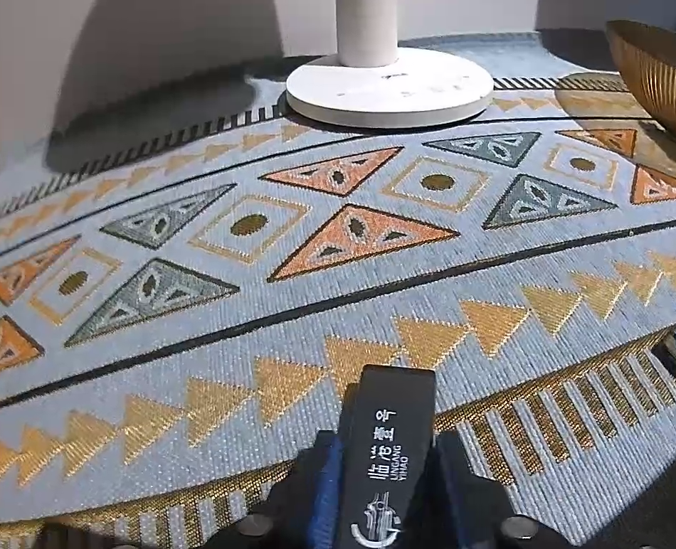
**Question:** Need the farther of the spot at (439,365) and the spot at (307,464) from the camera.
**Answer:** the spot at (439,365)

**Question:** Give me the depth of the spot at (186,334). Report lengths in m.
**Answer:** 0.166 metres

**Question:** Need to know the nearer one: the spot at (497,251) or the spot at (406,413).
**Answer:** the spot at (406,413)

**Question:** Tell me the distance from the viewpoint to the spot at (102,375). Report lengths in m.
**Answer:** 0.155 metres

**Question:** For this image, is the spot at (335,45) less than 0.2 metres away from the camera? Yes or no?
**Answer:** no

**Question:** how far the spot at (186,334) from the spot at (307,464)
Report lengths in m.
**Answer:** 0.089 metres

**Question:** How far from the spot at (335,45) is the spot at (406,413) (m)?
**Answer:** 0.371 metres

